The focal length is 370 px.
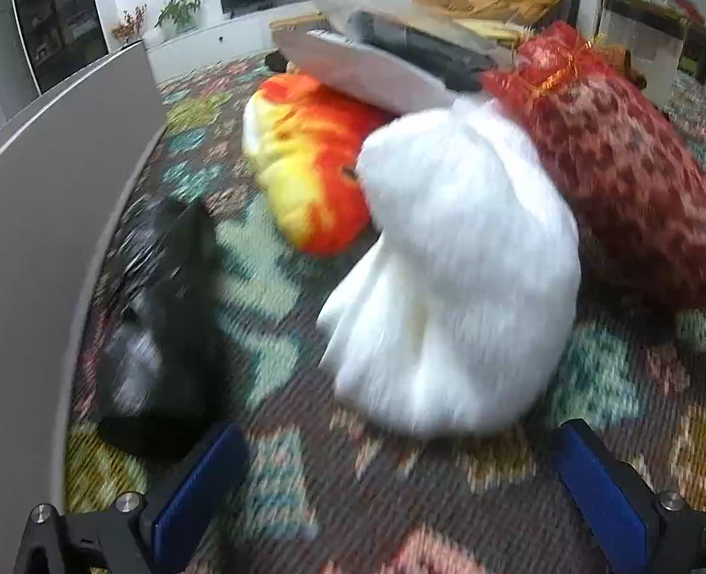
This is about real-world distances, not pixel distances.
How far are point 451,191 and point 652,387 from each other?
0.12 metres

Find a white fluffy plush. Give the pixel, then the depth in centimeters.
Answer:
(451, 277), 7.6 centimeters

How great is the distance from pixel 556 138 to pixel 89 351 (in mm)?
223

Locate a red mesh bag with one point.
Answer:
(629, 176)

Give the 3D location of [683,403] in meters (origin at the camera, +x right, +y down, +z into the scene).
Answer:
(0.131, 0.044, 0.096)

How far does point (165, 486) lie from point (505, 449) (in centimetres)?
10.1

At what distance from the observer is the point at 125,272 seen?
0.12 meters

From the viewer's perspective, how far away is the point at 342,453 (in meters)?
0.11

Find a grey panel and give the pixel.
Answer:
[24, 240]

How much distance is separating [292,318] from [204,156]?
180mm

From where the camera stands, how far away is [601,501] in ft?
0.21

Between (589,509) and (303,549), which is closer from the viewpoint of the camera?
(589,509)

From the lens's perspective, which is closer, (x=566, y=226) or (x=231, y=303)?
(x=566, y=226)

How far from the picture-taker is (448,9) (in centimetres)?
161.2

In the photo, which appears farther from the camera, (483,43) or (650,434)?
(483,43)

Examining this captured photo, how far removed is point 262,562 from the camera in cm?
8.8

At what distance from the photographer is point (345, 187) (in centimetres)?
13.1

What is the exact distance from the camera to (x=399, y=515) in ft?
0.31

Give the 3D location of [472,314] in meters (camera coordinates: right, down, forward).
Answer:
(0.026, 0.006, 0.077)

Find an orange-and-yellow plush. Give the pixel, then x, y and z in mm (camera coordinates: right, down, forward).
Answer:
(308, 158), at (-18, -49, 134)

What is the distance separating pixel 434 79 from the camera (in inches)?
5.44
